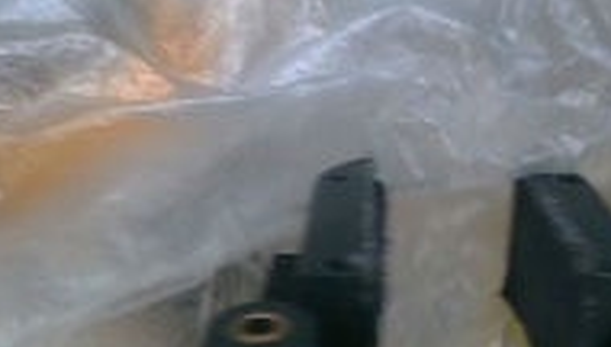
Please give distance of the spot at (455,326) from the spot at (528,252). [m]

0.136

For this image, is the spot at (438,306) less than 0.13 m away from the camera? Answer yes or no.

No

how far between the spot at (451,326) and the spot at (535,191)
[m]

0.137

Tell me the distance between the spot at (525,232) and the spot at (438,306). [m]

0.135

Guess how far the spot at (455,326) is from the lens. [m]

0.220

